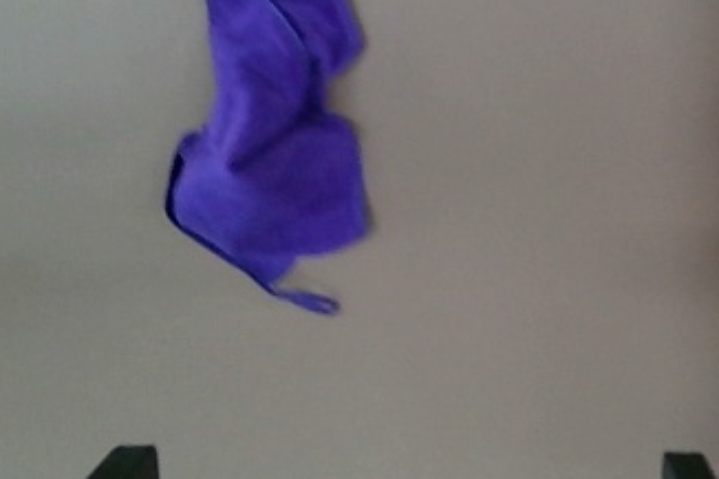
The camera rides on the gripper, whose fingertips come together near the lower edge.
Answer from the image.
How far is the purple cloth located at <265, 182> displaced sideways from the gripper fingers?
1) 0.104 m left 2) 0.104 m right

1

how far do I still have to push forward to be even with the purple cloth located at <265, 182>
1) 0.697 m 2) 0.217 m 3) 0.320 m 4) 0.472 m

3

